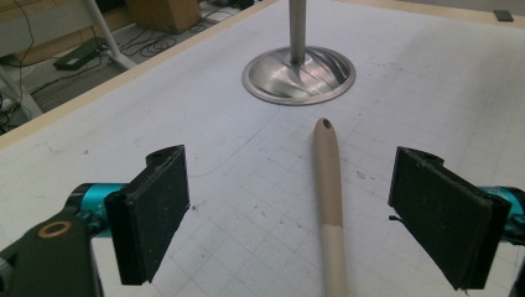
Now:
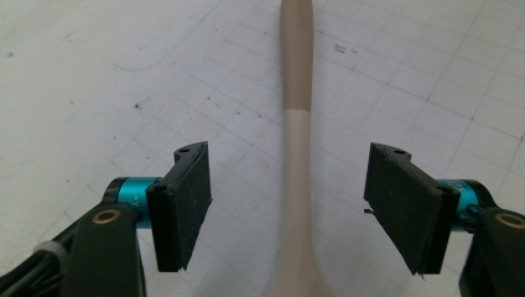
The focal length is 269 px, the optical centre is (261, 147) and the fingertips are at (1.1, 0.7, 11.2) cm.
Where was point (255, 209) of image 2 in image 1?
out of view
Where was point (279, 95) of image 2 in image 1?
[315, 210]
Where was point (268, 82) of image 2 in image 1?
[305, 197]
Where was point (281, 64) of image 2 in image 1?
[315, 183]
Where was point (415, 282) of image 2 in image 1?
out of view
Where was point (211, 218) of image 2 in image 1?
out of view
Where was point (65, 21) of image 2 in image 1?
[134, 129]
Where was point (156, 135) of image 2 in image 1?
[211, 236]
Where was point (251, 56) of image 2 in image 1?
[290, 174]
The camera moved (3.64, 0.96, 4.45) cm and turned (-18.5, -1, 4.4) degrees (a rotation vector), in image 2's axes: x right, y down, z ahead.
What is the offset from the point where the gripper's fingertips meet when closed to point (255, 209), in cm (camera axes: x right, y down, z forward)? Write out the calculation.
Same point in image 1: out of view, so can't triangulate
Estimated depth ≈ 14.4 cm
Right of the camera = (x - centre x) * depth / focal length = (255 - 261) * 14.4 / 269 = -0.3 cm
Down from the camera = (y - centre y) * depth / focal length = (209 - 147) * 14.4 / 269 = 3.3 cm
From the fingertips = (right, down, depth) - fingertips = (-0.3, 3.3, 14.4) - (1.1, 0.7, 11.2) = (-1.4, 2.6, 3.2) cm
Would the fingertips close on that exact spot? no
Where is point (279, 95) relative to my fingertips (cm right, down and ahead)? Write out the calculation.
Same point in image 1: (315, 210)
Lens distortion: small
Corrected for the turn = (315, 210) rotated by (18.5, 1, -4.4) degrees = (320, 118)
Parallax in x = 320 - 279 = 41 px
Pixels from centre = 320 - 261 = 59 px
Depth = (focal length * move right - pixels from centre * move ahead) / parallax = (269 * 3.64 - 59 * 4.45) / 41 = (979.16 - 262.55) / 41 = 716.61 / 41 = 17.5 cm
Right of the camera = (x - centre x) * depth / focal length = (279 - 261) * 17.5 / 269 = 1.2 cm
Down from the camera = (y - centre y) * depth / focal length = (95 - 147) * 17.5 / 269 = -3.4 cm
From the fingertips = (right, down, depth) - fingertips = (1.2, -3.4, 17.5) - (1.1, 0.7, 11.2) = (0.1, -4.1, 6.3) cm
Would the fingertips close on that exact spot? no
